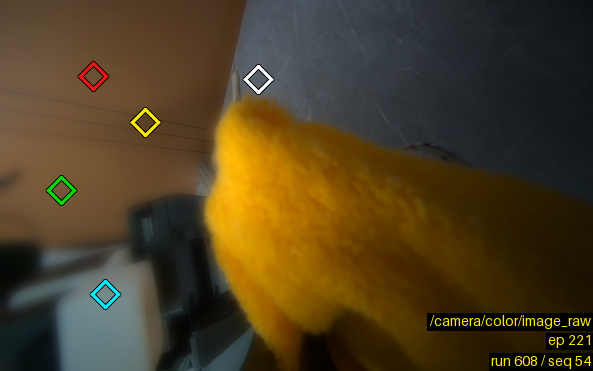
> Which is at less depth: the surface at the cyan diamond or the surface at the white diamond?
The surface at the cyan diamond.
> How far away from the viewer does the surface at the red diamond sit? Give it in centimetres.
About 45.5 centimeters.
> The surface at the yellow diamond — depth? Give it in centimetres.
About 54.8 centimeters.
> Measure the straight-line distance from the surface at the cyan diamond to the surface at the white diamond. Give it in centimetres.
About 45.9 centimeters.
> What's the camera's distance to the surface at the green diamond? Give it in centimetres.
About 51.9 centimeters.
